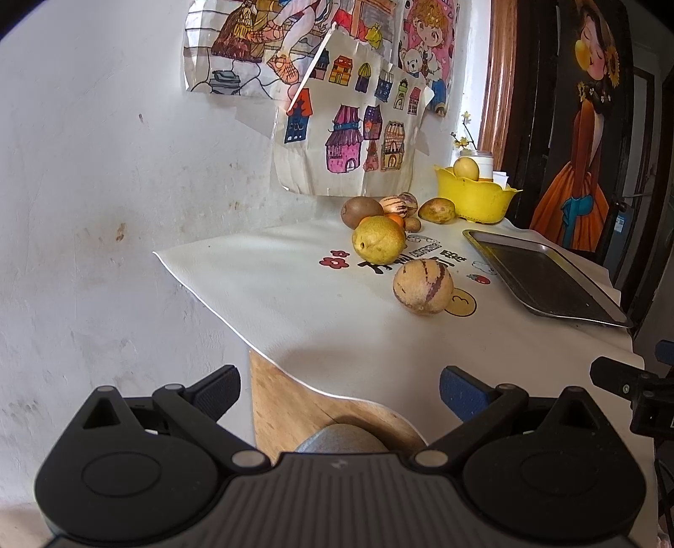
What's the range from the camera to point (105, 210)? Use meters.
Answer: I'd say 0.246 meters.
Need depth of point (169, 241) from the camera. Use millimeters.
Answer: Maybe 320 millimeters.
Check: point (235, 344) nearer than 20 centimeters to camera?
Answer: no
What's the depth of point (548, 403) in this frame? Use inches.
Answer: Its depth is about 3.1 inches.
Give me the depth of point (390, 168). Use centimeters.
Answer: I'd say 56.7 centimeters.
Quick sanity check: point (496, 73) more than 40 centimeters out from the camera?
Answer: yes
